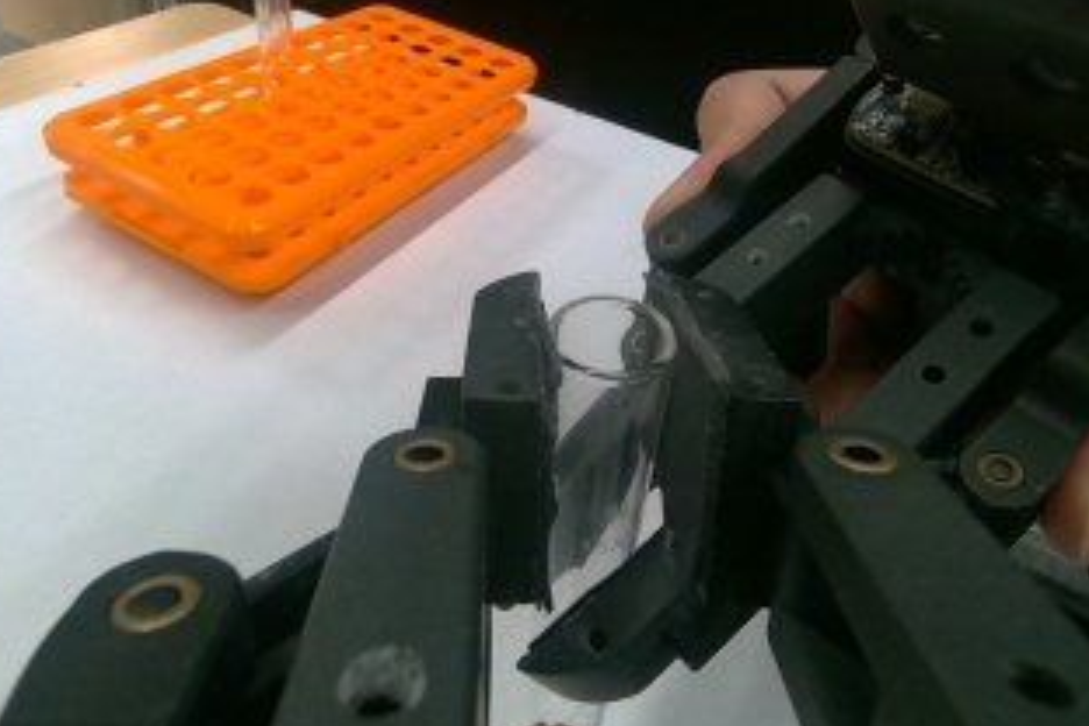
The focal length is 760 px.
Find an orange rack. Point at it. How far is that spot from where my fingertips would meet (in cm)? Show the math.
Where the fingertips would meet: pixel (586, 341), depth ≈ 11.2 cm
Orange rack: pixel (239, 169), depth ≈ 32.1 cm
Ahead = object depth − fingertip depth = 32.1 − 11.2 = 20.9 cm
Right of the fingertips ≈ -12.9 cm
Down from the fingertips ≈ -7.0 cm
Straight-line distance = √(ahead² + right² + down²) = √(20.9² + (-12.9)² + (-7.0)²) = 25.5 cm
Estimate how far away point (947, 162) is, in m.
0.117
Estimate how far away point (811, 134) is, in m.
0.133
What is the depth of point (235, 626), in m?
0.060
